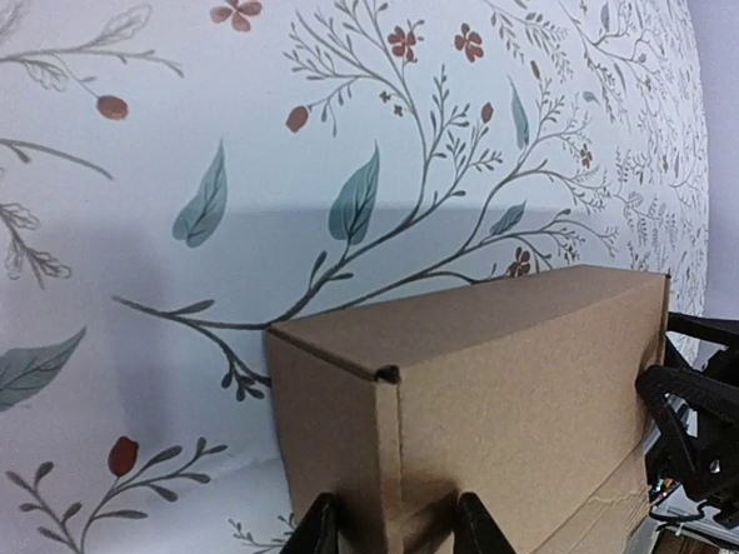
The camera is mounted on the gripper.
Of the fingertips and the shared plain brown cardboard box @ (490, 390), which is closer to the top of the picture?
The shared plain brown cardboard box @ (490, 390).
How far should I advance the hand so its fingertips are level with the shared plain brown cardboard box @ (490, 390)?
1.4 cm.
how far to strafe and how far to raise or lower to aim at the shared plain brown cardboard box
Right 2.1 cm / up 2.7 cm.
